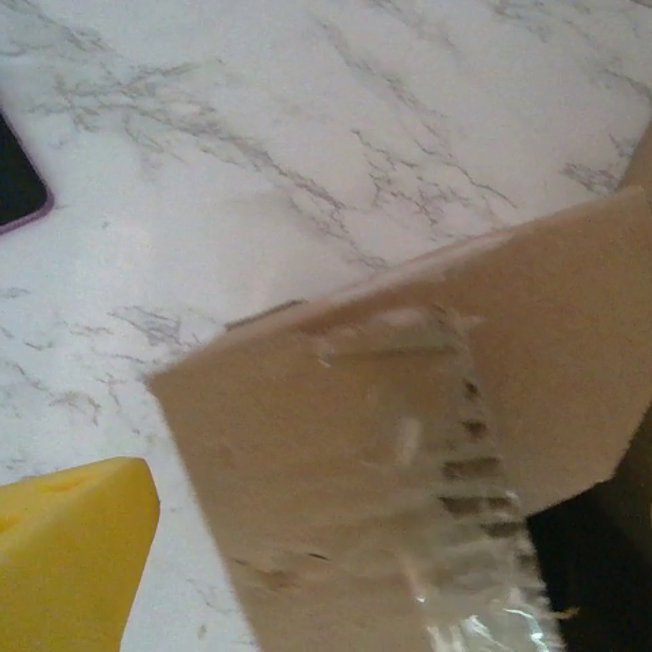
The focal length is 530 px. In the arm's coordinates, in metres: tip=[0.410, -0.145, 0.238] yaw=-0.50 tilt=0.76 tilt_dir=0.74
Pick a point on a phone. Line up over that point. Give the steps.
Phone: pixel (8, 196)
Where the gripper would land: (292, 444)
Error right in the picture ≈ -0.157 m
Error up in the picture ≈ 0.129 m
Picture right, in the arm's axes = (cos(yaw), sin(yaw)) = (cos(-0.50), sin(-0.50)) = (0.878, -0.479)
Picture up, in the arm's axes = (-sin(yaw), cos(yaw)) = (0.479, 0.878)
Move = error right × picture right + error up × picture up = -0.157 × (0.878, -0.479) + 0.129 × (0.479, 0.878) = (-0.076, 0.188) m
New position = tip + move = (0.410, -0.145) + (-0.076, 0.188) = (0.334, 0.043) m
Distance to move = √((-0.076)² + 0.188²) = 0.203 m
Already lined up (within 0.02 m)? 0.203 ≥ 0.02, so no
